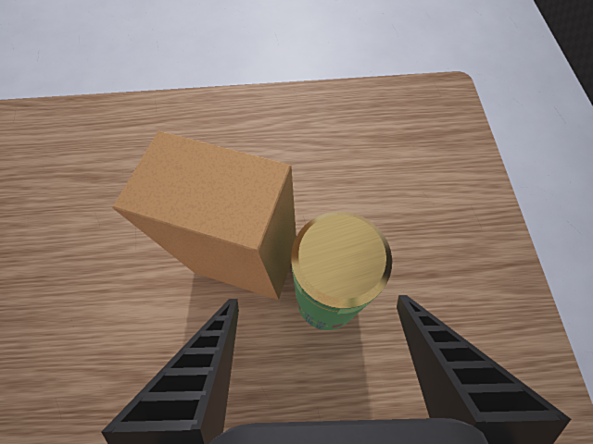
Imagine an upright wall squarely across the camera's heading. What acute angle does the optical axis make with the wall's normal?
67°.
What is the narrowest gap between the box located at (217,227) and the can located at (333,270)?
0.6 inches.
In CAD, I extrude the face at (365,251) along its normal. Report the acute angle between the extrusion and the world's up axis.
0°.
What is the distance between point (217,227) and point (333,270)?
2.5 inches.
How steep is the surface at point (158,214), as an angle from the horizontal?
1°.
